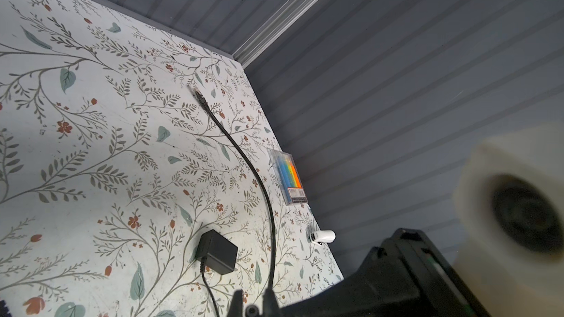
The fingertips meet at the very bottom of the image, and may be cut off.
Camera-to-small black barrel plug at (251, 312) range (meters)?
=> approx. 0.09 m
distance gripper fingertips→the black power adapter at (217, 256) (meters)?
=> approx. 0.20 m
